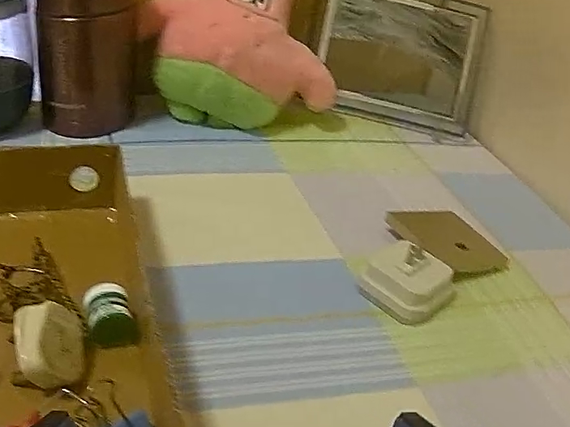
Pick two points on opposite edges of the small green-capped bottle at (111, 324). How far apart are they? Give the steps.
Actual size ≈ 4.5 cm
Opposite edges: (98, 284), (119, 347)
Size in pixels = sqrt((119 - 98)^2 + (347 - 284)^2) = 66 px
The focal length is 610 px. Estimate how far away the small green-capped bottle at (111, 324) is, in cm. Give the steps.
Distance = focal length * actual size / size in pixels = 610 * 4.5 / 66 = 41.6 cm
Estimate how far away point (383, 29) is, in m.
0.692
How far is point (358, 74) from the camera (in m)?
0.721
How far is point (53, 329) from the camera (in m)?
0.353
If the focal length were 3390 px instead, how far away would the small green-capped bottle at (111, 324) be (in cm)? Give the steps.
Distance = focal length * actual size / size in pixels = 3390 * 4.5 / 66 = 231.1 cm
